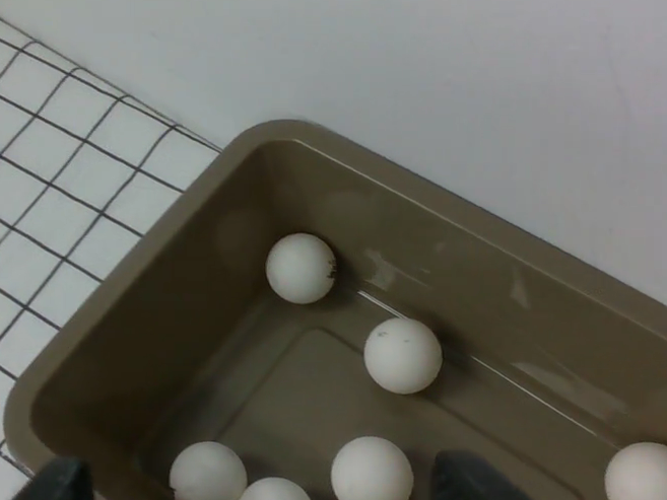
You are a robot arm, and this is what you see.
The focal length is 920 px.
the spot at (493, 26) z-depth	13.6 inches
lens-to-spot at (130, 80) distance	24.5 inches
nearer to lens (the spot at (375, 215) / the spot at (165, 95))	The spot at (375, 215)
